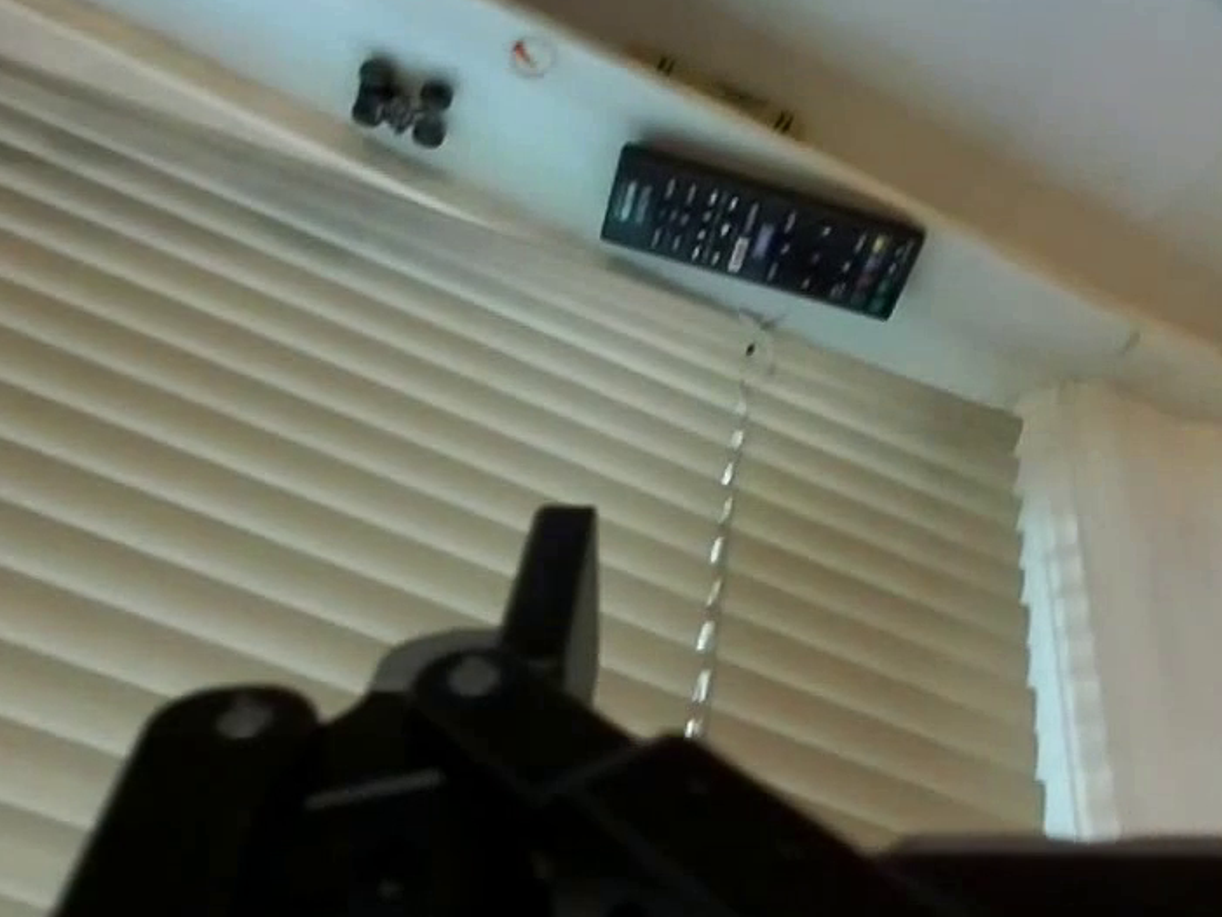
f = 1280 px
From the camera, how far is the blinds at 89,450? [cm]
39.9 cm.
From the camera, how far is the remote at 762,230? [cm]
53.7 cm.
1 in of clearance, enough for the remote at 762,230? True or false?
False.
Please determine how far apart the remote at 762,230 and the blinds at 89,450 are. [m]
0.272 m.
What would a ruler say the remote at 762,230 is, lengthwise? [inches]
5.1 in.
